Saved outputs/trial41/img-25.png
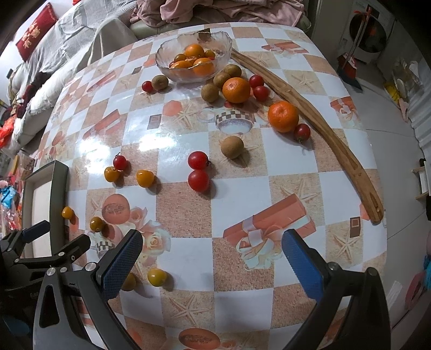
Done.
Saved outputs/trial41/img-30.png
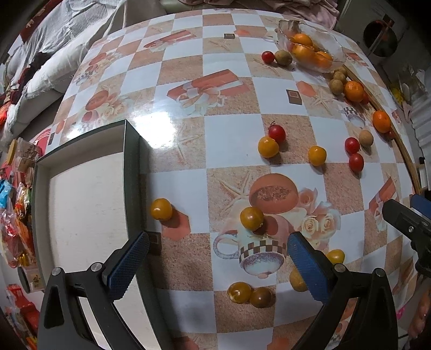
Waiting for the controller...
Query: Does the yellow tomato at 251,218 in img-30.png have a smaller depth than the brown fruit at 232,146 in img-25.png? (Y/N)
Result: Y
